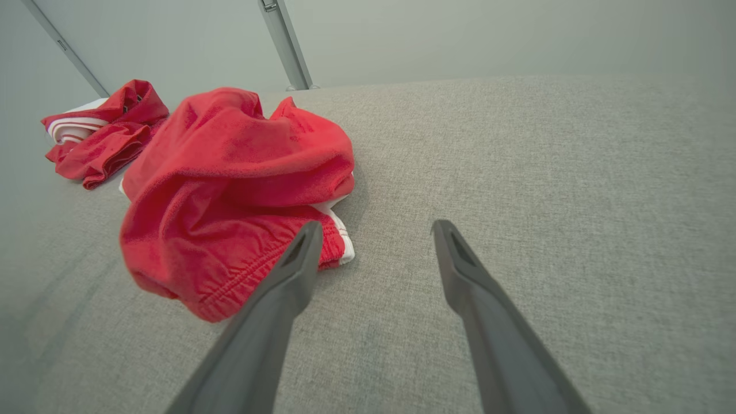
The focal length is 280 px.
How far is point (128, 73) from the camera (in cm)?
92.9
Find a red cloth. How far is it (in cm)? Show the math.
Pixel: (103, 134)
Edge pixels: (54, 163), (155, 93)
Size in pixels = √((155 - 54)² + (163 - 93)²) = 123 px
Real size ≈ 15.5 cm
Depth = focal length × real size / size in pixels = 280 × 15.5 / 123 = 35.3 cm
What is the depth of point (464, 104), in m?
0.269
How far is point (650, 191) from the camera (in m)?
0.160
